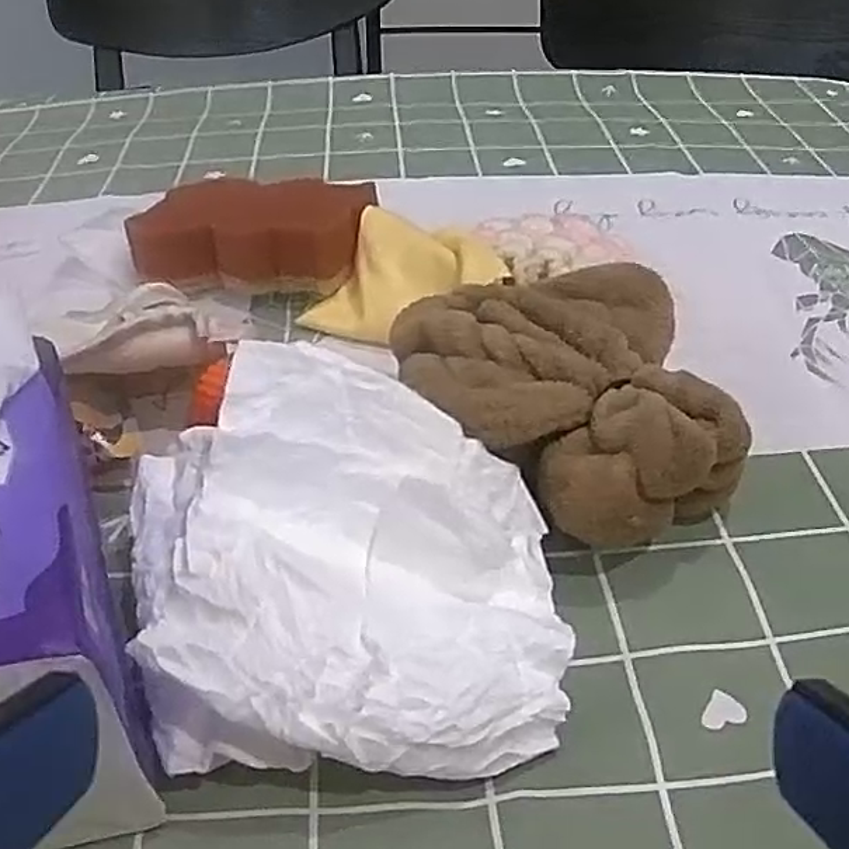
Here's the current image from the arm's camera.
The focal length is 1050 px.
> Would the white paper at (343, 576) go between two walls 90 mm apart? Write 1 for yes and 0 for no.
0
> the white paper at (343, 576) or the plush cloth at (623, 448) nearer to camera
white paper
